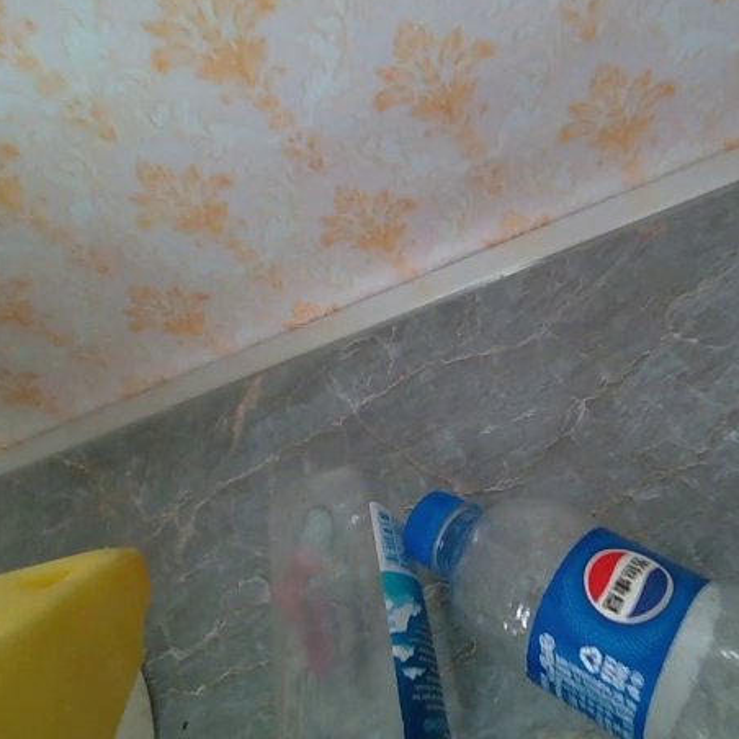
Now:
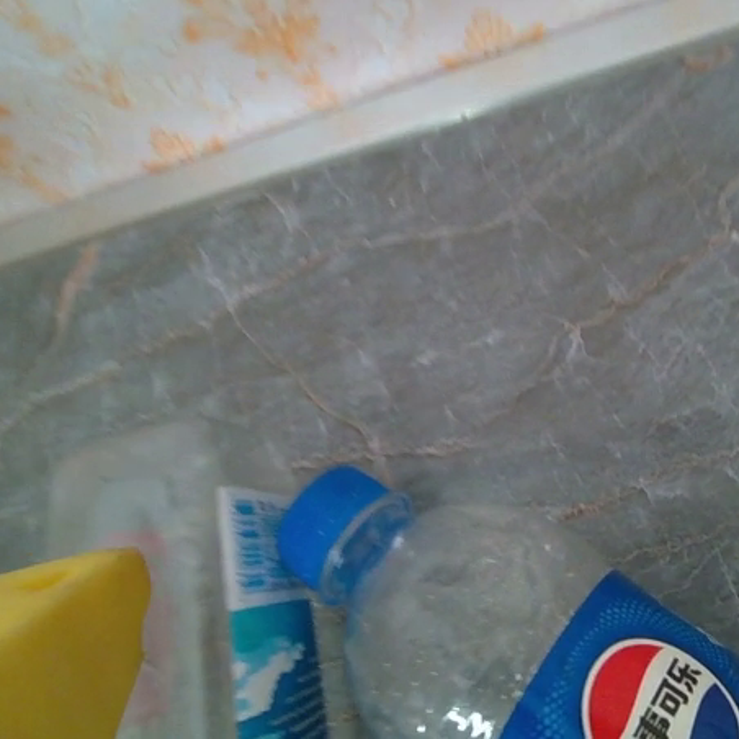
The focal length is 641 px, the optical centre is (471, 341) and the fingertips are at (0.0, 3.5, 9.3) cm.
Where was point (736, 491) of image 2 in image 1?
[689, 490]
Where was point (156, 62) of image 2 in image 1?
[303, 260]
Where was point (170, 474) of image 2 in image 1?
[343, 493]
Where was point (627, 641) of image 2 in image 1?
[605, 551]
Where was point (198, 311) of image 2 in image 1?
[332, 416]
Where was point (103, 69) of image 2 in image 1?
[270, 266]
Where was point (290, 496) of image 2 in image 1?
[406, 516]
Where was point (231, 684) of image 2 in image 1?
[385, 612]
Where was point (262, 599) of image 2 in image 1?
[397, 569]
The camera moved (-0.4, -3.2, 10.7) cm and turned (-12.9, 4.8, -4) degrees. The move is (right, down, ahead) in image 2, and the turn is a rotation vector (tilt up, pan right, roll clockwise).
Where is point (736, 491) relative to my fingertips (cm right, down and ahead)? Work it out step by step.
Match in image 1: (689, 490)
Lens distortion: small
With the camera's turn undone = (689, 490) rotated by (12.9, -4.8, 4) degrees = (620, 354)
Parallax in y = 354 - 491 = -137 px
Pixels from centre = 354 - 341 = 13 px
Depth = (focal length * move down - pixels from centre * move ahead) / parallax = (641 * (-3.2) - 13 * 10.7) / (-137) = (-2051.2 - 139.1) / (-137) = -2190.3 / (-137) = 16.0 cm
Right of the camera = (x - centre x) * depth / focal length = (736 - 471) * 16.0 / 641 = 6.6 cm
Down from the camera = (y - centre y) * depth / focal length = (491 - 341) * 16.0 / 641 = 3.7 cm
Offset = (right, down, depth) - fingertips = (6.6, 3.7, 16.0) - (0.0, 3.5, 9.3) = (6.6, 0.2, 6.7) cm
Between the fingers? no
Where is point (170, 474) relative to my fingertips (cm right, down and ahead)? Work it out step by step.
Match in image 1: (343, 493)
Lens distortion: small
With the camera's turn undone = (343, 493) rotated by (12.9, -4.8, 4) degrees = (285, 336)
Parallax in y = 336 - 474 = -138 px
Pixels from centre = 336 - 341 = -5 px
Depth = (focal length * move down - pixels from centre * move ahead) / parallax = (641 * (-3.2) - (-5) * 10.7) / (-138) = (-2051.2 - (-53.5)) / (-138) = -1997.7 / (-138) = 14.5 cm
Right of the camera = (x - centre x) * depth / focal length = (170 - 471) * 14.5 / 641 = -6.8 cm
Down from the camera = (y - centre y) * depth / focal length = (474 - 341) * 14.5 / 641 = 3.0 cm
Offset = (right, down, depth) - fingertips = (-6.8, 3.0, 14.5) - (0.0, 3.5, 9.3) = (-6.8, -0.5, 5.2) cm
Between the fingers? no
